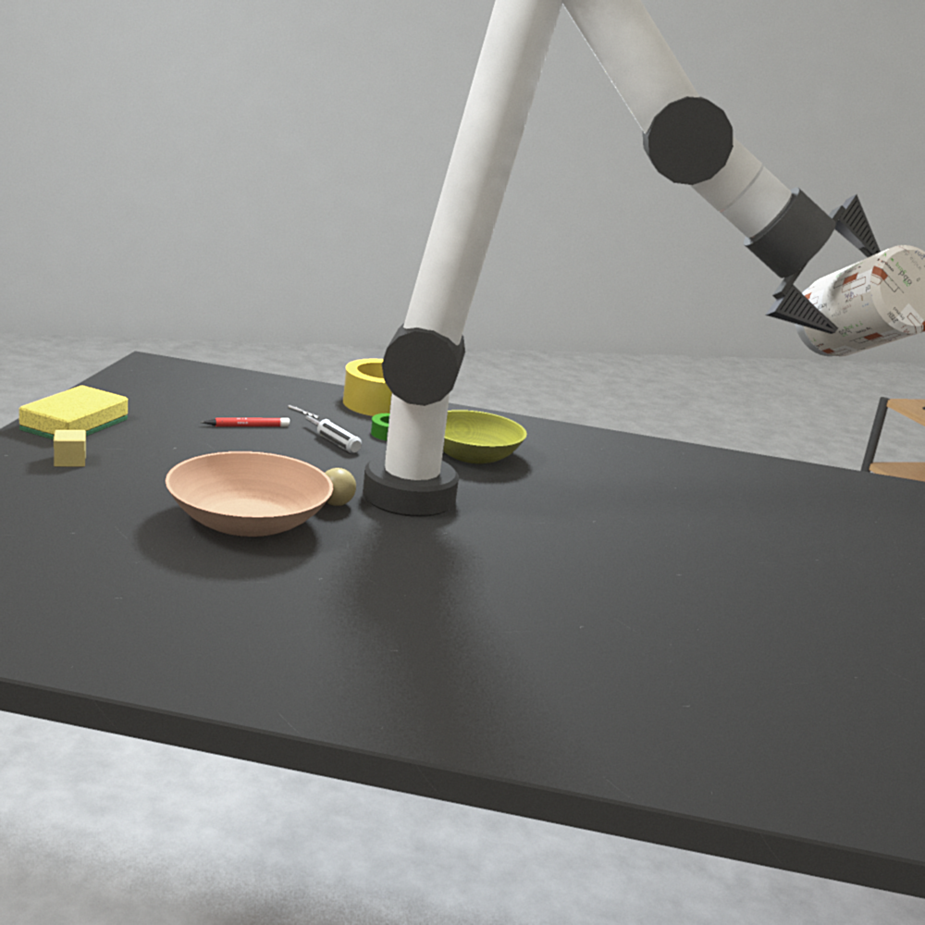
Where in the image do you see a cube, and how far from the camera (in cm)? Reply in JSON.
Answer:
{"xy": [69, 449], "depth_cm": 117.9}

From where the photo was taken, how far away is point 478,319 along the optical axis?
185.77 inches

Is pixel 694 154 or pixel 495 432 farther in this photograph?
pixel 495 432

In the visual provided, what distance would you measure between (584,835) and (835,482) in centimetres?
83.0

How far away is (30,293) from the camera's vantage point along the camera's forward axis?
4.140 m

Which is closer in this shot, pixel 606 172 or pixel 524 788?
pixel 524 788

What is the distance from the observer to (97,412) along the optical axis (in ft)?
4.195

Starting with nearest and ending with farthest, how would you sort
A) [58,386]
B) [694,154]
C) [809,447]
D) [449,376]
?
[694,154] → [449,376] → [58,386] → [809,447]

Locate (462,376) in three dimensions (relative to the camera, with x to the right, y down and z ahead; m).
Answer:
(-0.002, -0.336, 4.353)

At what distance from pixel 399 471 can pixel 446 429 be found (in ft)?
0.728

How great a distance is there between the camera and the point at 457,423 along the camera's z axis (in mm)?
1401

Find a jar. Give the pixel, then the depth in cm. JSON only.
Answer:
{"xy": [869, 302], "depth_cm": 103.2}

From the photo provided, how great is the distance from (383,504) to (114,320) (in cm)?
339.4

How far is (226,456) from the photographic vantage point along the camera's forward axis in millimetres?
1165

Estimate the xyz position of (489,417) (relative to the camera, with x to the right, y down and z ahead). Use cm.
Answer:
(3.5, -5.7, 140.5)

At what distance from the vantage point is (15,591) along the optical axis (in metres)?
0.935

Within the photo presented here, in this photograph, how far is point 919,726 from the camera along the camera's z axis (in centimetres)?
90.8

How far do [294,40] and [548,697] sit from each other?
3.702 m

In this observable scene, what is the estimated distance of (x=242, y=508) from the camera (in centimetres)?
113.3
